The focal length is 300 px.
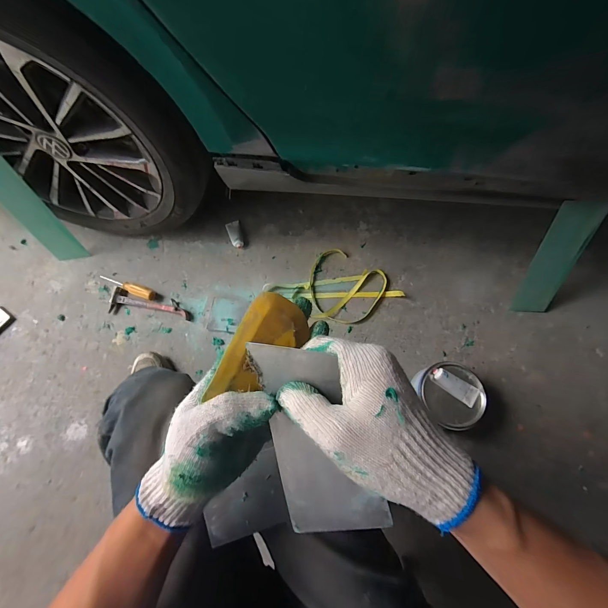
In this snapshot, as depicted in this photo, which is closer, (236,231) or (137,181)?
(137,181)

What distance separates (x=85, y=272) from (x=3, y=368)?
319mm

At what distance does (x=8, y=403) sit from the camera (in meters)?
0.764

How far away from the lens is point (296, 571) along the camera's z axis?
1.020ft

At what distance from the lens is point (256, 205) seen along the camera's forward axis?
3.172 feet

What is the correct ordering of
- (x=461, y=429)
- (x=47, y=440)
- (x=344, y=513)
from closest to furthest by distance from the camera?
(x=344, y=513) → (x=461, y=429) → (x=47, y=440)

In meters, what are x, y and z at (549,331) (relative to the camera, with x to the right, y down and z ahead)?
(0.668, 0.074, 0.809)

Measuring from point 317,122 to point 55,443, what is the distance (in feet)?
3.118

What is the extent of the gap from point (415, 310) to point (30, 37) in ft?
3.036

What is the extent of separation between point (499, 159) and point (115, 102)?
0.717 meters

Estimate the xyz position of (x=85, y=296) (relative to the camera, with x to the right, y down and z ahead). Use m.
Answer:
(-0.638, -0.023, 0.871)

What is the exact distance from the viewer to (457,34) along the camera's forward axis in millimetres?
397

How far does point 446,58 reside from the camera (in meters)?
0.420

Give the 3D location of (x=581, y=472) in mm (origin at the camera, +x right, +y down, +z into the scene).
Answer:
(659, 399, 707)

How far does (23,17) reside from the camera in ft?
1.399

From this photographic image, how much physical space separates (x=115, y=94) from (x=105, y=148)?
0.680 ft

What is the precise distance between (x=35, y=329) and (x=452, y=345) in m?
1.151

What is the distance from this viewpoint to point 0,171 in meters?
0.701

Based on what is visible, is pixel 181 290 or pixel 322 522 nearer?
pixel 322 522

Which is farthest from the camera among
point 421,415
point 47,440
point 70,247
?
point 70,247

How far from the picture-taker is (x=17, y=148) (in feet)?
2.206

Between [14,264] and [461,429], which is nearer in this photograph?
[461,429]

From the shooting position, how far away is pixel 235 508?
311 mm
